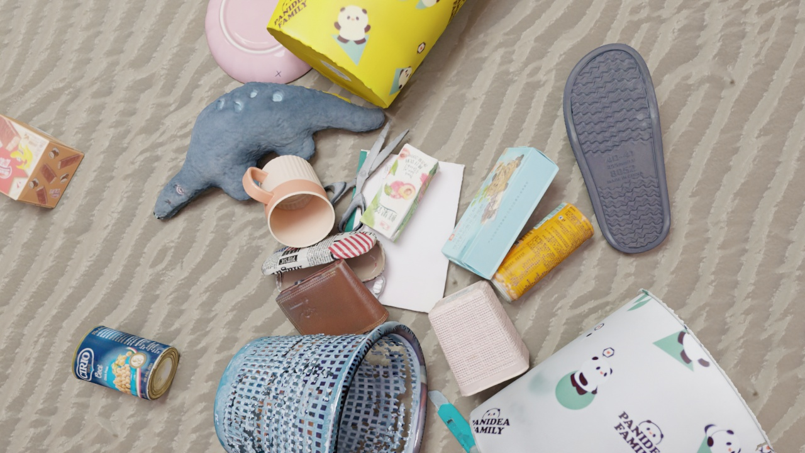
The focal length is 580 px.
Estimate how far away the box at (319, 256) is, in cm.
75.8
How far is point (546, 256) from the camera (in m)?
0.724
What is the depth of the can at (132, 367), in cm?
77.8
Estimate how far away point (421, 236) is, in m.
0.790
